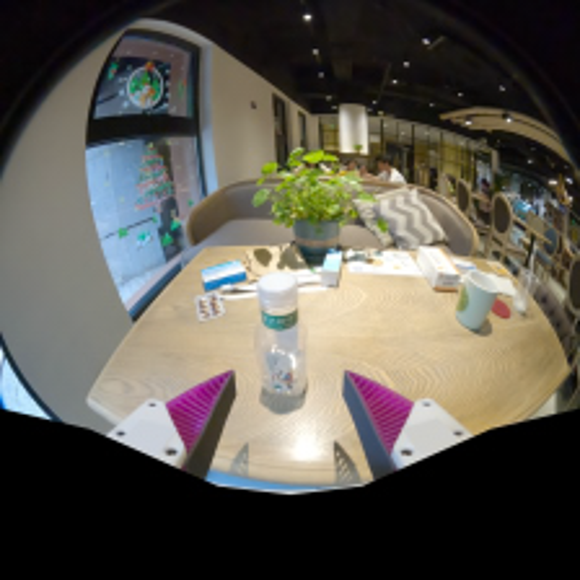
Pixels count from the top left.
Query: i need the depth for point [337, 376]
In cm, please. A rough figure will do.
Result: Roughly 30 centimetres from the viewpoint.
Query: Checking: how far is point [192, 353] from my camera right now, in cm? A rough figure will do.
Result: Point [192, 353] sits about 35 centimetres away.
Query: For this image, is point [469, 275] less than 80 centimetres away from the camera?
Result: Yes.
